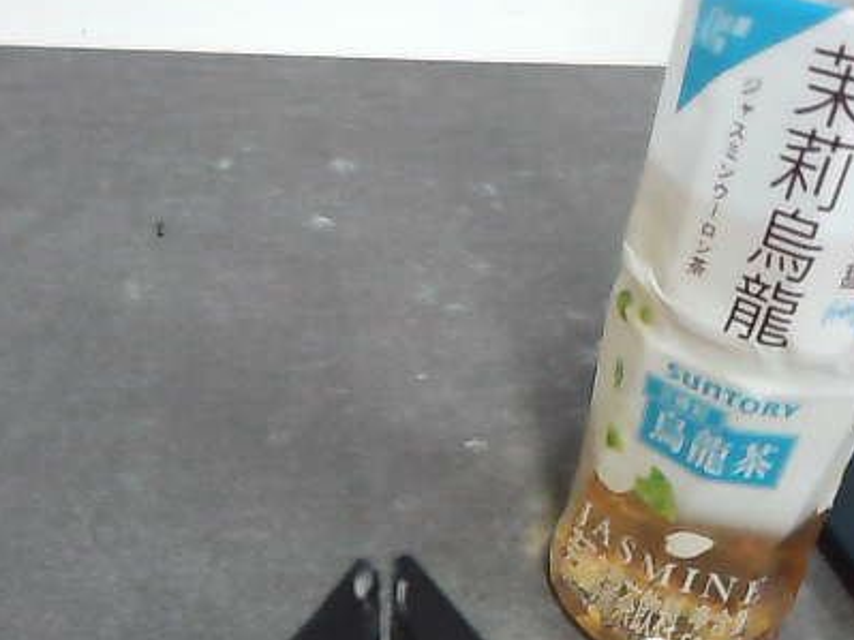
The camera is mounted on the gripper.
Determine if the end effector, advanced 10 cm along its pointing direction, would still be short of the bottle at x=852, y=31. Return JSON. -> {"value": false}
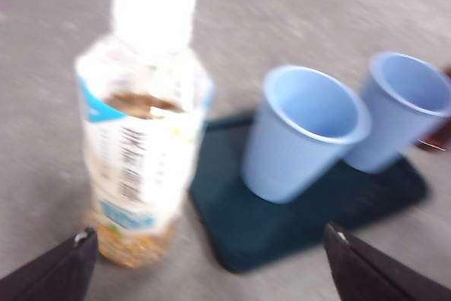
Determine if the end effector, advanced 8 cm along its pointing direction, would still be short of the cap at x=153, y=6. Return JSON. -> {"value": false}
